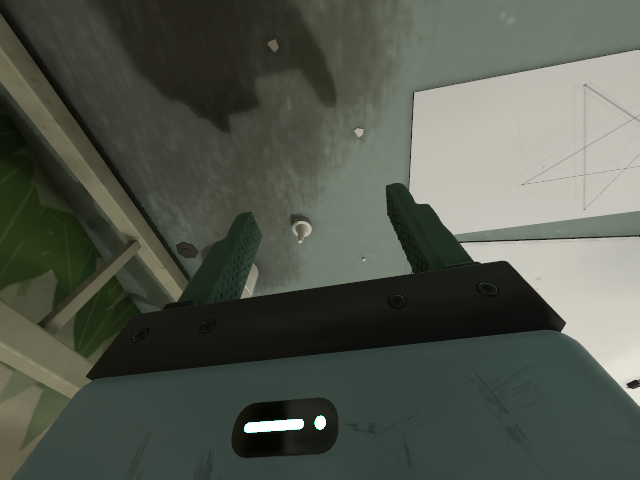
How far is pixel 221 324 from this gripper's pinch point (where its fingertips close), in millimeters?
100

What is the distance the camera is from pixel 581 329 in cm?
39.1

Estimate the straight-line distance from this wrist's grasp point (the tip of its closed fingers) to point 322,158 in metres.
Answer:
0.105

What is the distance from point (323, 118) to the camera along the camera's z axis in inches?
8.45

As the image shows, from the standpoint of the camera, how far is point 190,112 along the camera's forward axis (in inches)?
8.37

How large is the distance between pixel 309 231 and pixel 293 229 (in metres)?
0.018

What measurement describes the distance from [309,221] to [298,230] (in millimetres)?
18

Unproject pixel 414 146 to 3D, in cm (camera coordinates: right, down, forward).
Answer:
(8.9, -8.8, 22.5)

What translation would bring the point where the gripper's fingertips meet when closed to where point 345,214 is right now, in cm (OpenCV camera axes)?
(2.9, -1.1, 12.0)

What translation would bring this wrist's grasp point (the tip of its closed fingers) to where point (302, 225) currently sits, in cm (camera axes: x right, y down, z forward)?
(-1.9, 0.1, 11.5)

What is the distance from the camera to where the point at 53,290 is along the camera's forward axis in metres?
0.256

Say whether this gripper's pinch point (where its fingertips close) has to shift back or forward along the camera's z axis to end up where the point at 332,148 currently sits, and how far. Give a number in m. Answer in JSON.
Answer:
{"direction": "forward", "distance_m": 0.078}

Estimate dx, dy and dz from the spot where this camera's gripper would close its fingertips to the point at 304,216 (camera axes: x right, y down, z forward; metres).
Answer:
(-0.017, -0.009, 0.122)

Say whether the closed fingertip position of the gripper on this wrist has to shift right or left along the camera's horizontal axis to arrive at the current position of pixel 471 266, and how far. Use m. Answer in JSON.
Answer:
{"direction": "right", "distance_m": 0.040}

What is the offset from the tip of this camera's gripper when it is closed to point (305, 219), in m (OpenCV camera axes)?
(-0.016, -0.005, 0.117)

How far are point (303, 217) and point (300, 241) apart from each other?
0.109 feet

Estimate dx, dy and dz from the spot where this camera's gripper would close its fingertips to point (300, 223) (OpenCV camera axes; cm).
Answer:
(-2.1, -0.1, 11.5)

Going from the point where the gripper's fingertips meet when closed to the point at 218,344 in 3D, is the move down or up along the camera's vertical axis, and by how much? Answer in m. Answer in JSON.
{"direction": "down", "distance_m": 0.044}

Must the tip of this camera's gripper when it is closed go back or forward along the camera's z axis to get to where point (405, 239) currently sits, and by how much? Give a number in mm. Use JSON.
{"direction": "back", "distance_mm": 40}

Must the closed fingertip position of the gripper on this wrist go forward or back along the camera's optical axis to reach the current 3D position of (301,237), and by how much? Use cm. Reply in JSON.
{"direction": "forward", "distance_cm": 10.3}
